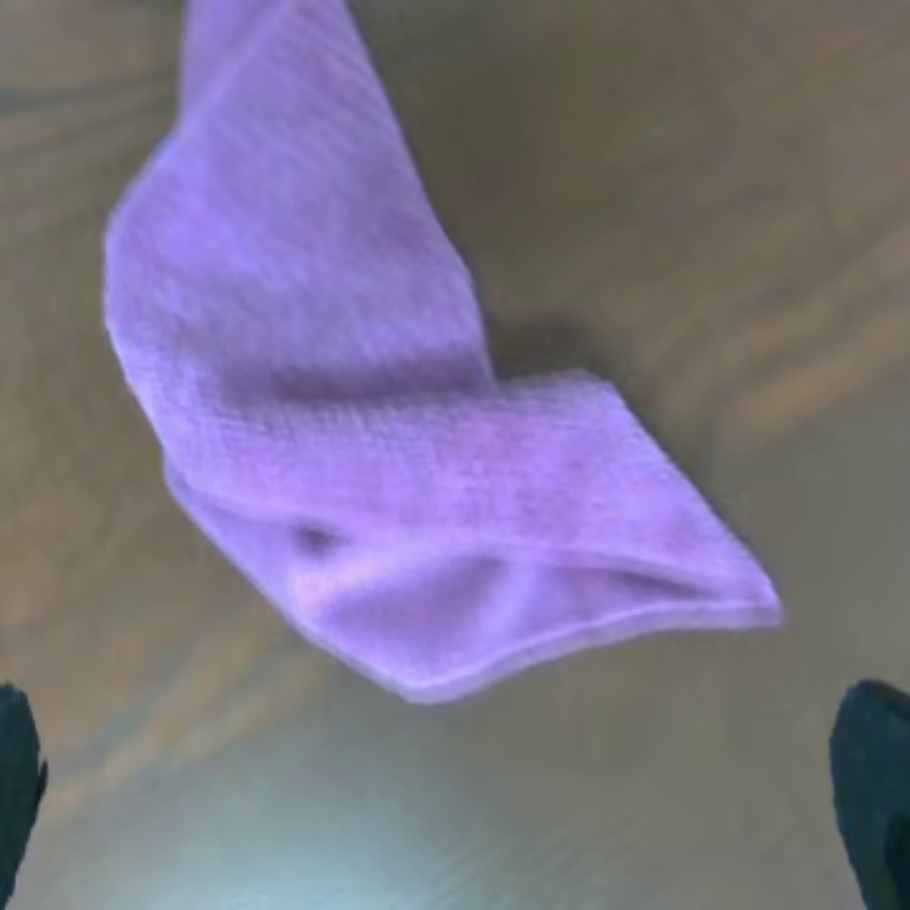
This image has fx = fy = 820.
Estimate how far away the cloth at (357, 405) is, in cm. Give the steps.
Actual size ≈ 12.2 cm
Endpoints: (197, 523), (479, 316)
Apparent size = √((479 − 197)² + (523 − 316)²) = 350 px
Depth = focal length × actual size ÷ apparent size = 820 × 12.2 ÷ 350 = 28.6 cm
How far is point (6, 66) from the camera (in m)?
0.33
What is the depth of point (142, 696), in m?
0.29
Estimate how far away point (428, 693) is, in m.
0.29
